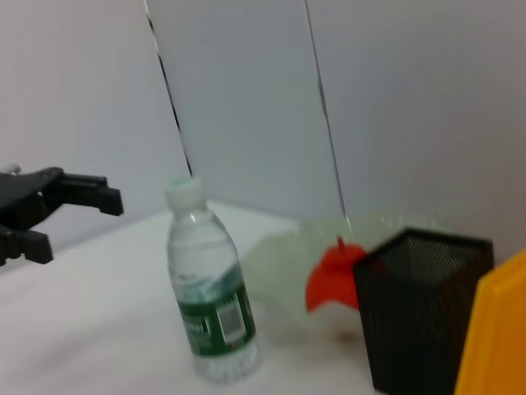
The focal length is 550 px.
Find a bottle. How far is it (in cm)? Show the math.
Position in the image: (210, 296)
Opposite edges: (173, 288), (241, 272)
Size in the image = √((241 − 173)² + (288 − 272)²) = 70 px
Physical size ≈ 5.8 cm
Depth = focal length × physical size ÷ size in the image = 550 × 5.8 ÷ 70 = 45.6 cm
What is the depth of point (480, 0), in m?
0.486
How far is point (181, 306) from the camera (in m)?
0.465
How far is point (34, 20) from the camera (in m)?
0.861
